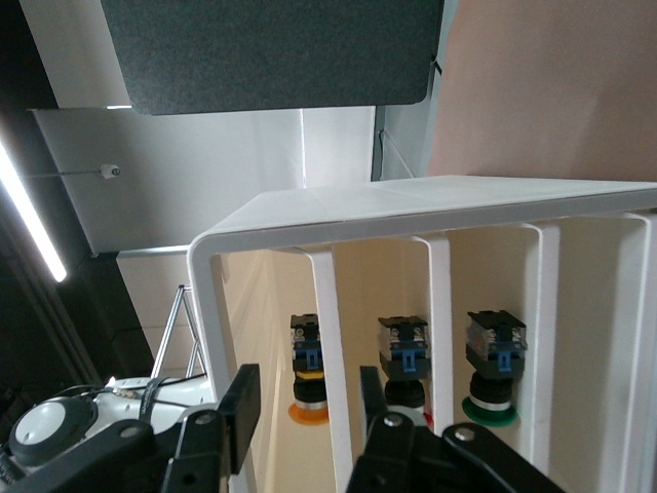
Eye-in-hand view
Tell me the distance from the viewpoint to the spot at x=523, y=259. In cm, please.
about 25.5 cm
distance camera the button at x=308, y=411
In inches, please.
about 11.8 in
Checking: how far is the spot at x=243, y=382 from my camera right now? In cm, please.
about 14.5 cm
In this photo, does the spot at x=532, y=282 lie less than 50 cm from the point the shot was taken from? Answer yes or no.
yes
